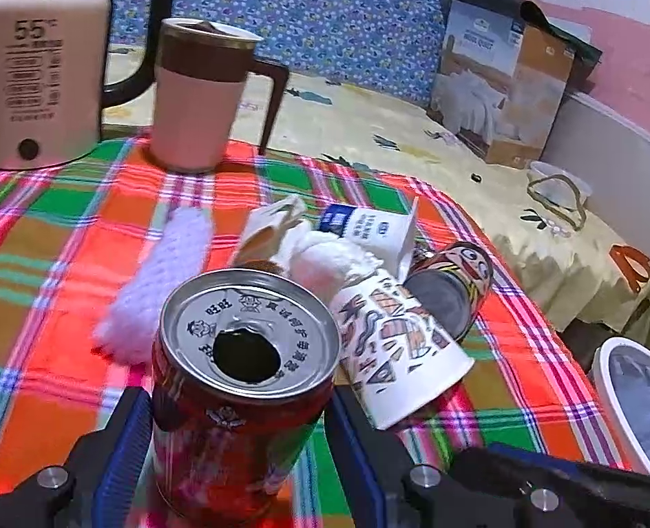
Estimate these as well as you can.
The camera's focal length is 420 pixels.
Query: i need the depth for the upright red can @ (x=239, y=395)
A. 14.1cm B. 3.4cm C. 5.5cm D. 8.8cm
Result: D
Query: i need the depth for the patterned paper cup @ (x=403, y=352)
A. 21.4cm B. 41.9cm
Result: A
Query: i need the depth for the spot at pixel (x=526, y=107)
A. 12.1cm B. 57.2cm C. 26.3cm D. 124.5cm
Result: D
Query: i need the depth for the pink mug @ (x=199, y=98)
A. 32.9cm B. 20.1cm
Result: A
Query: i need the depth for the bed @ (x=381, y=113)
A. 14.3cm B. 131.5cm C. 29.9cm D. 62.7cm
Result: B
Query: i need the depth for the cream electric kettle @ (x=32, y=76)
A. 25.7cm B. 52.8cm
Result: A
